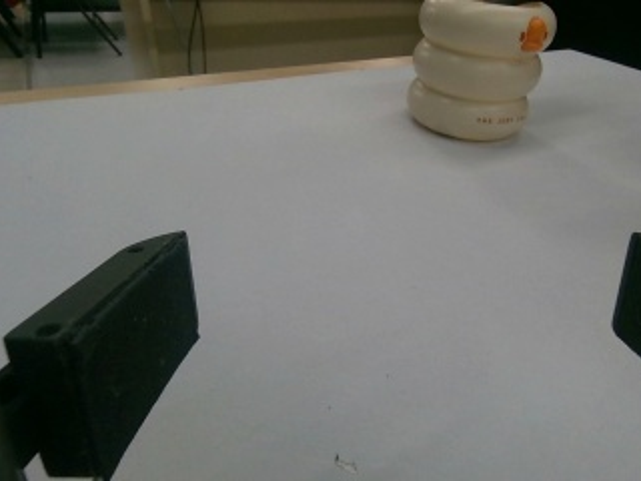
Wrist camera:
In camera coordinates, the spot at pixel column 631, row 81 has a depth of 51.2 cm.
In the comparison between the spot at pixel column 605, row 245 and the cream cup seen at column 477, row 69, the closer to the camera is the spot at pixel column 605, row 245.
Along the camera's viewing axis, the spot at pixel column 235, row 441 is 14.0 cm out.
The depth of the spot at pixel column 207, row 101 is 38.0 cm.
